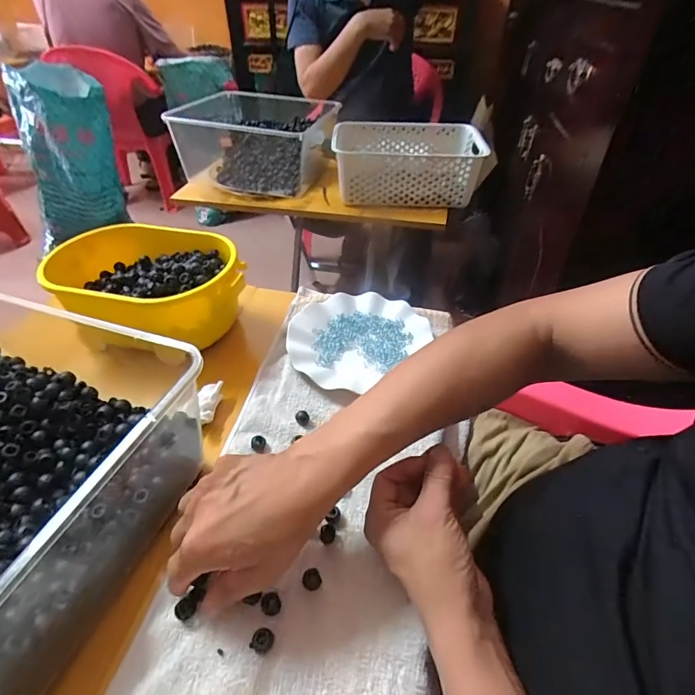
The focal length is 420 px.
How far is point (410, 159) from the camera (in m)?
0.864
